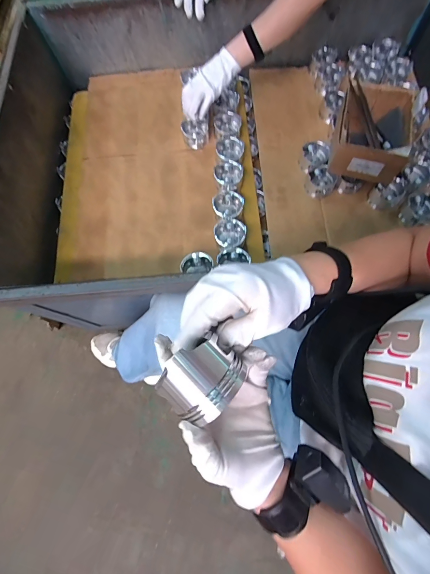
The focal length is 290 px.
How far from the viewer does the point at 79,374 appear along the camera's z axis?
44.18 inches

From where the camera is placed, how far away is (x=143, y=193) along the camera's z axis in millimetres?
749

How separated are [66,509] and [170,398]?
1.102m

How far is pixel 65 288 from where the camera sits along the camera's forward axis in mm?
491

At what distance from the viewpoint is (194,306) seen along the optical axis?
274 millimetres

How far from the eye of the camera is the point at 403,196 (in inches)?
26.92

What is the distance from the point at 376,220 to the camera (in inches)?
28.30

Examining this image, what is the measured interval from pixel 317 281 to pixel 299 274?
0.091 ft

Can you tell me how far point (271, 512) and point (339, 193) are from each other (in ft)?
2.263

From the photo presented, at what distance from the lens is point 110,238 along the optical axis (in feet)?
2.381

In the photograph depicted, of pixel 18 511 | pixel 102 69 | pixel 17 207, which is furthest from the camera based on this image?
pixel 18 511

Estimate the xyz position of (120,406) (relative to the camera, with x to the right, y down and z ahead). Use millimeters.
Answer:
(-347, 431, 1115)

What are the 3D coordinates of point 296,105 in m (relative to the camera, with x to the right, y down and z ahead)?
(0.232, -0.520, 0.798)

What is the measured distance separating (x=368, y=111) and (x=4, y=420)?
1.531 m

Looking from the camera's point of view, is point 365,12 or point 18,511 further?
point 18,511

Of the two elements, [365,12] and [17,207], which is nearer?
[17,207]

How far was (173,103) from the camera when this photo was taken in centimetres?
84.0

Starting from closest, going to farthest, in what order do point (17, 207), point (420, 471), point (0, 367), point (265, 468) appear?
point (420, 471) < point (265, 468) < point (17, 207) < point (0, 367)

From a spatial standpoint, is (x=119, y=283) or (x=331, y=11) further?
(x=331, y=11)

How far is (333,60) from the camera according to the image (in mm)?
800

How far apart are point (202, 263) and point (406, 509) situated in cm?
53.2

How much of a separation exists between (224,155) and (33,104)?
0.498 m

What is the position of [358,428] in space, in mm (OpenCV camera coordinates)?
(127, 122, 264)
